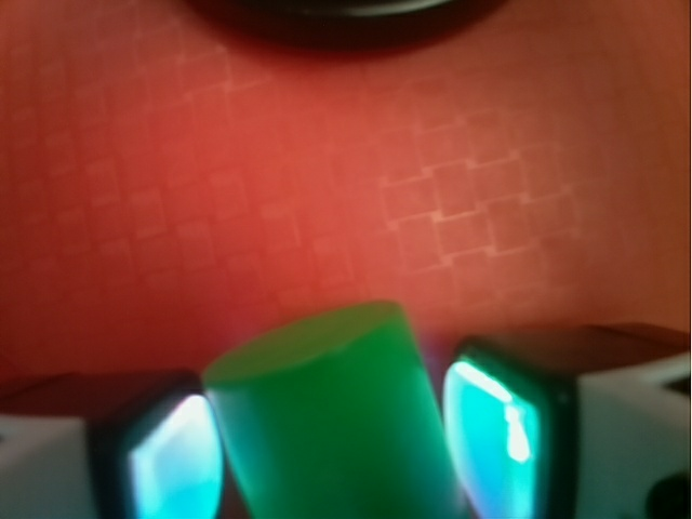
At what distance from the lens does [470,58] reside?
0.223 ft

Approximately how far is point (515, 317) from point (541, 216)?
2.0 cm

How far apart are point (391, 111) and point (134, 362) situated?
0.072m

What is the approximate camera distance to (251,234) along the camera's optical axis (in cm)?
7.0

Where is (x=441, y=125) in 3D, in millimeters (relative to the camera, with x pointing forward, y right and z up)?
(68, 22, 27)

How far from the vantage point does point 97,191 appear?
7.0 centimetres

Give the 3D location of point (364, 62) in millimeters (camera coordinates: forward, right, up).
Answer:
(69, 7, 40)

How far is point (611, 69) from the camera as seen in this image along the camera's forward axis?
0.067 metres

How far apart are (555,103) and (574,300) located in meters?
0.039

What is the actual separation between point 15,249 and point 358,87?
0.079m

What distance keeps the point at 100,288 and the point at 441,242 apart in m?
0.069

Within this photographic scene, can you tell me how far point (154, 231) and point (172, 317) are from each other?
0.057 feet

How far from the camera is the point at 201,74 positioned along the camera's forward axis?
0.070 meters

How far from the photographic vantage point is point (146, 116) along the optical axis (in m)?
0.070

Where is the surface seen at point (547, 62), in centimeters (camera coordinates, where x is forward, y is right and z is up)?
(6.7, 4.4, 4.1)

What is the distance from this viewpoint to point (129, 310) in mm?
70

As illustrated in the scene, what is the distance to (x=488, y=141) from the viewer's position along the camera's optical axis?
0.223ft

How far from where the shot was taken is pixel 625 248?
2.64 inches
